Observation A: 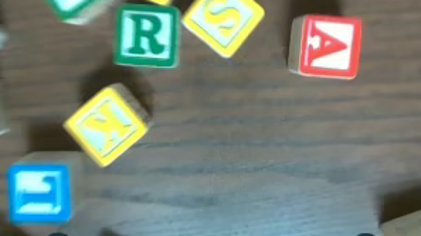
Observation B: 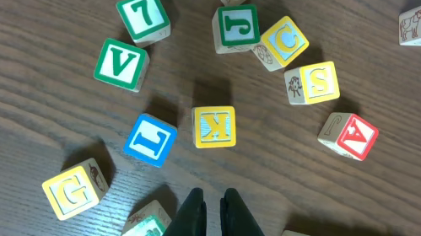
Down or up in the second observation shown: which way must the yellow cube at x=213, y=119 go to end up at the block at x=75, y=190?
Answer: Down
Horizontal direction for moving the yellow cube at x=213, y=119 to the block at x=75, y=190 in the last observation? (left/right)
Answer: Left
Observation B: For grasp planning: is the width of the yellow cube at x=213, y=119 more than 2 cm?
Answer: Yes
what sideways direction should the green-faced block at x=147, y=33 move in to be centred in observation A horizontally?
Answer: Right
